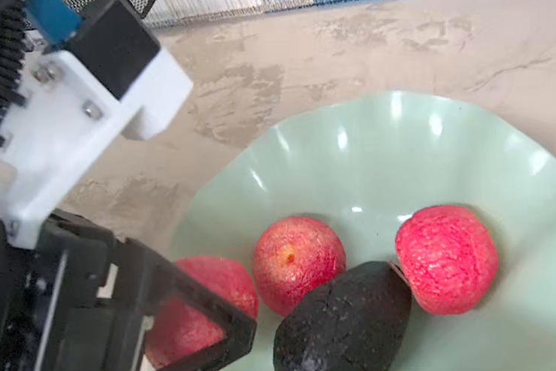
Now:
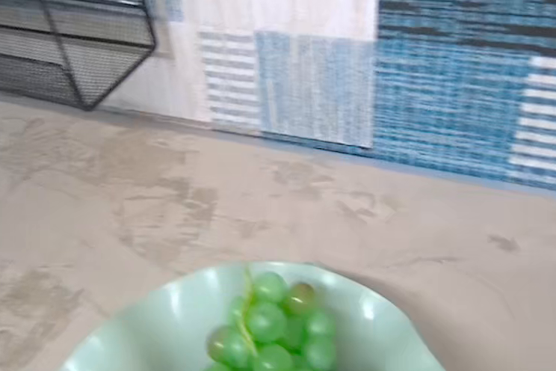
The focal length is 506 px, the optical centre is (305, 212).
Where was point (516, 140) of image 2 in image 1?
out of view
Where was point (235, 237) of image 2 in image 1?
[307, 102]
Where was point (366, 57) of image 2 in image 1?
out of view
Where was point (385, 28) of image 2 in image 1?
out of view
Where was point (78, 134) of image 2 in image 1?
hidden
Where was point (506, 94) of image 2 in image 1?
out of view
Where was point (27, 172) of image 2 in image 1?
hidden
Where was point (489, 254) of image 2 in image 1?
out of view
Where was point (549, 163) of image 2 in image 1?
out of view
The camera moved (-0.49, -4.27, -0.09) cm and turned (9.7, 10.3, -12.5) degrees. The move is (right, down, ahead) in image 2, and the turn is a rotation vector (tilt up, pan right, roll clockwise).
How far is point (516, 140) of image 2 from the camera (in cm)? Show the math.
Same point in image 1: out of view, so can't triangulate
Depth by eye ≈ 49.2 cm
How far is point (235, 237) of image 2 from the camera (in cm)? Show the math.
Same point in image 1: (307, 102)
Lens distortion: small, but non-square pixels can throw off triangulation
Depth by eye ≈ 45.2 cm
